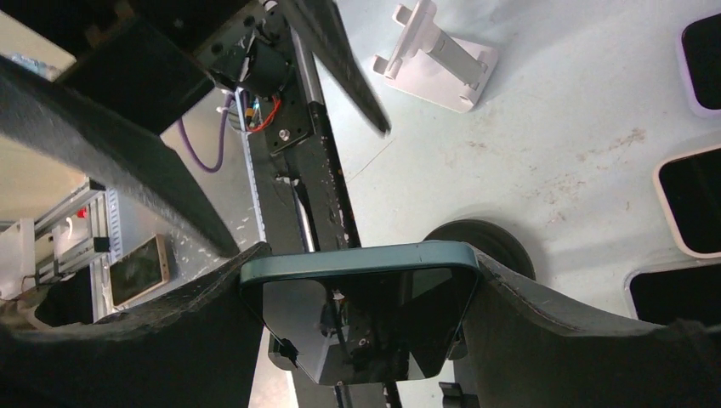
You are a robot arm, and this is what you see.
- For my depth test, please say which of the point at (39, 82) and the point at (59, 371) is the farther object.
- the point at (39, 82)
- Compute the norm of the vector from the point at (270, 52) to the point at (96, 48).
- ~33.1 cm
- Find the distance between the point at (96, 48) and the camera.
- ~13.6 cm
- Depth-wise, how much farther is the point at (270, 52) than the point at (398, 300)?
- ~33.0 cm
- how far between the point at (310, 328) and the point at (59, 371)
- ~8.3 cm
- I need to know: is the point at (310, 328) nearer the camera than the point at (178, 133) is?
- yes
